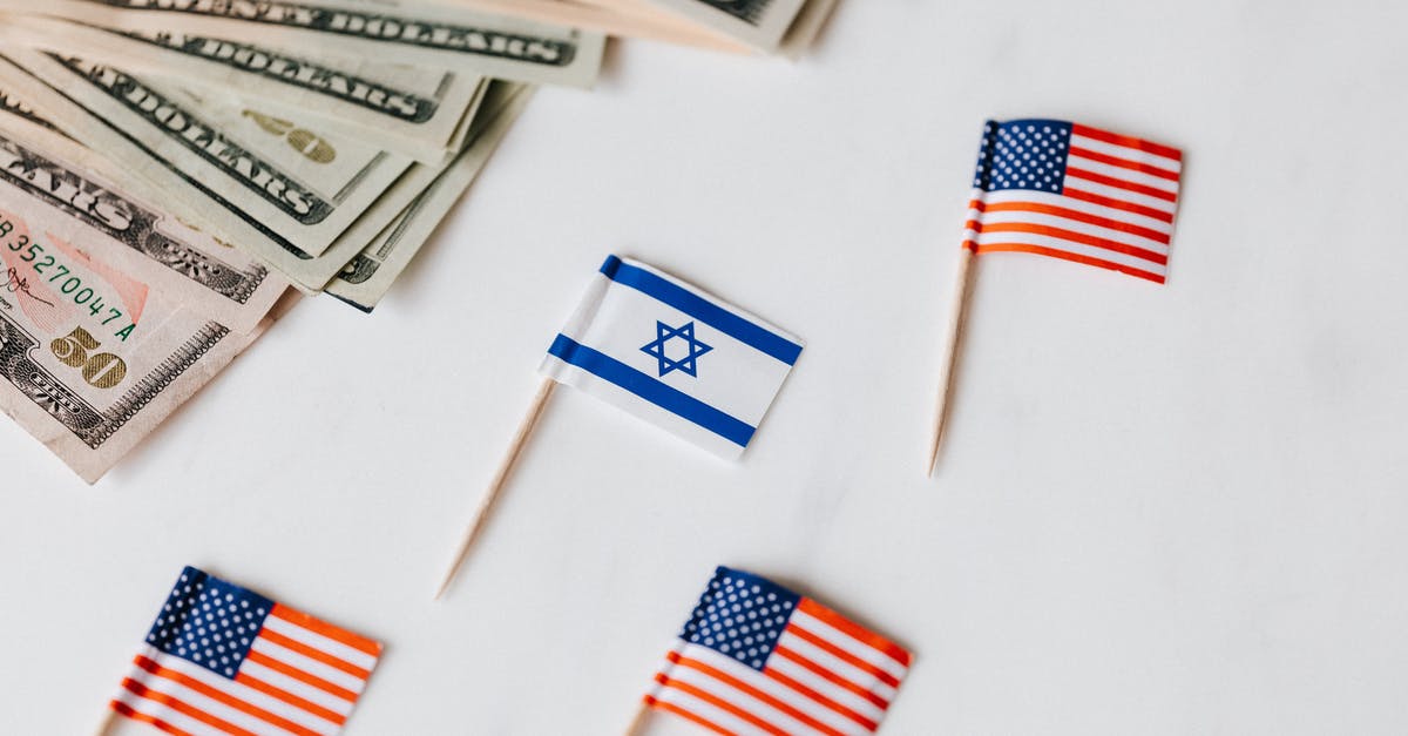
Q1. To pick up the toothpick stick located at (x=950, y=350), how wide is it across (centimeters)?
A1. 0.2

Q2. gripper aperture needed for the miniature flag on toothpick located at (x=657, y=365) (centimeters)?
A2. 4.0

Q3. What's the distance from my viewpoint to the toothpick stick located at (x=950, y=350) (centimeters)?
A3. 28.9

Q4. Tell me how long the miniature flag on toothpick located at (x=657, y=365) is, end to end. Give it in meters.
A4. 0.075

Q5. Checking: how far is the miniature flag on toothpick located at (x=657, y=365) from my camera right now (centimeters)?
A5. 28.6

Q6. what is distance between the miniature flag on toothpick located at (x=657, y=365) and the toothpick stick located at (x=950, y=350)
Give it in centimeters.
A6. 5.2

